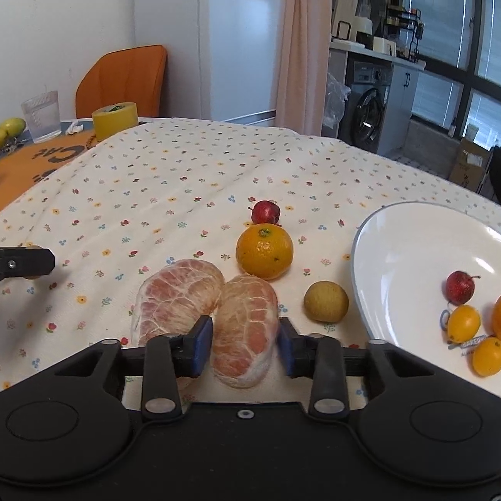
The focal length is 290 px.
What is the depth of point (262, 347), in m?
0.125
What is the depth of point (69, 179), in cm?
28.0
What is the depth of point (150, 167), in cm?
32.7
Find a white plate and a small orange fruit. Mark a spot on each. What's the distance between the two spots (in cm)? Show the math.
White plate: at (407, 247), depth ≈ 20.2 cm
Small orange fruit: at (264, 249), depth ≈ 18.5 cm
Offset across the image ≈ 11.6 cm
Depth offset = 20.2 − 18.5 = 1.7 cm
Total distance = √(offset across the image² + depth offset²) = √(11.6² + 1.7²) = 11.7 cm
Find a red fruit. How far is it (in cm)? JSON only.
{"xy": [459, 284], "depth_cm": 16.9}
